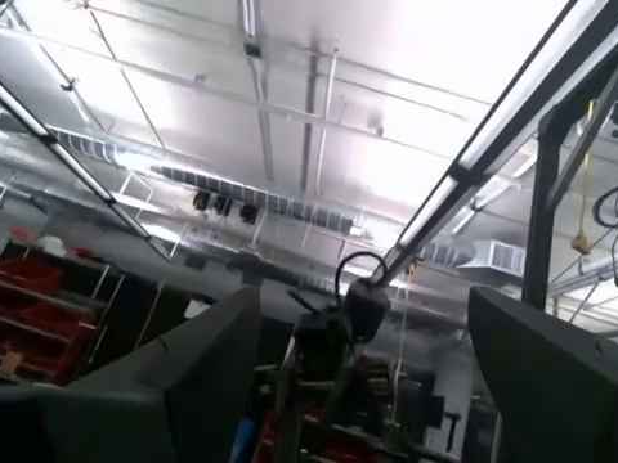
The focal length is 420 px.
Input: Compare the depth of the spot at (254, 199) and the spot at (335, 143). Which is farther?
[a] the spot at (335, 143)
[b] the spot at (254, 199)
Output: [b]
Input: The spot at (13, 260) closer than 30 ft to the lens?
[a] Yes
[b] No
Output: [a]
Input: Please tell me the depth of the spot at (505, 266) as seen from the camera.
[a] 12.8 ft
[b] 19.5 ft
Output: [a]
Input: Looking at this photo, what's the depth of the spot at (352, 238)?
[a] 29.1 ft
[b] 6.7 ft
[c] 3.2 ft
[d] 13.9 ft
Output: [d]
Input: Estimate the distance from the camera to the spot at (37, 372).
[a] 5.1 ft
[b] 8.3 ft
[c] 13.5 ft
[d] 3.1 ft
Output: [c]
